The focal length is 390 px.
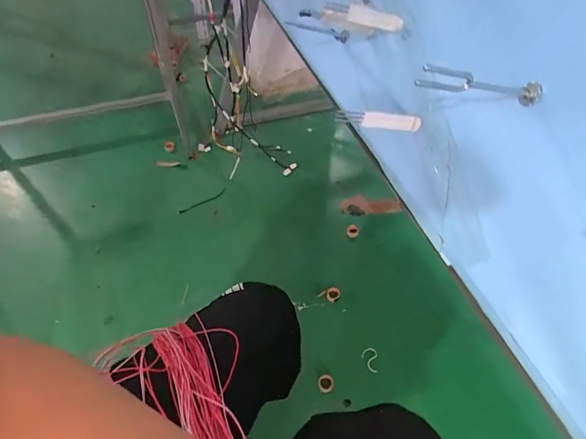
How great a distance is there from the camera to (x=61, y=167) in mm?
1425

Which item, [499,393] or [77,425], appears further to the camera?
[499,393]

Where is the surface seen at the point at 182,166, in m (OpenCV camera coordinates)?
(-0.419, -0.204, 1.489)

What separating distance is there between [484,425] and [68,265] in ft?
4.581

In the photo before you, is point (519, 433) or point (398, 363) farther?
point (398, 363)

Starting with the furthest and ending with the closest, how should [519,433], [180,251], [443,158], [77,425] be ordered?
1. [180,251]
2. [519,433]
3. [443,158]
4. [77,425]

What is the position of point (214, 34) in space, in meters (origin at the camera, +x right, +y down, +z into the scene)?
(-0.242, -0.575, 1.213)

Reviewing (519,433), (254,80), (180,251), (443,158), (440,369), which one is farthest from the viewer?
(254,80)

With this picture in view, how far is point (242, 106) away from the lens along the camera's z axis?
4.995ft

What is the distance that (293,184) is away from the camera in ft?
4.740

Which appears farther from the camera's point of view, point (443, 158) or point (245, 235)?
point (245, 235)

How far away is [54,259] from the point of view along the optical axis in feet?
4.596

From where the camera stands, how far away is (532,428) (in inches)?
37.70

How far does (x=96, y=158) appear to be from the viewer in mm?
1490

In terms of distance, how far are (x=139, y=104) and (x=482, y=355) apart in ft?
4.860

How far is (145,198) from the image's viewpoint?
141.0cm

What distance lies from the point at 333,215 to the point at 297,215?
0.130 metres

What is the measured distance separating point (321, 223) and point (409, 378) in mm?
574

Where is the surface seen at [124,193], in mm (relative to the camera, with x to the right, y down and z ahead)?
(-604, -94, 1400)

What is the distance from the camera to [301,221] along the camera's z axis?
1.413m

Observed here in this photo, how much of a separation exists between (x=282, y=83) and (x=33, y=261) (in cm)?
125.0

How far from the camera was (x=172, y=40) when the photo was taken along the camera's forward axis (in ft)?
6.234

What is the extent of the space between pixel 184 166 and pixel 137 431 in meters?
1.297
